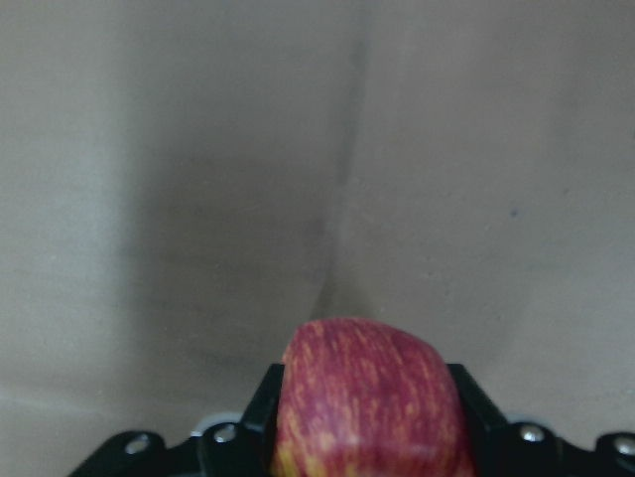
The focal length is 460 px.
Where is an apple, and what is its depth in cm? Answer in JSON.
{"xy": [369, 407], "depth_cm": 10.6}
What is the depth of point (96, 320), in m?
0.172
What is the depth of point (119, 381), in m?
0.178
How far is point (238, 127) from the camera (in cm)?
15.3
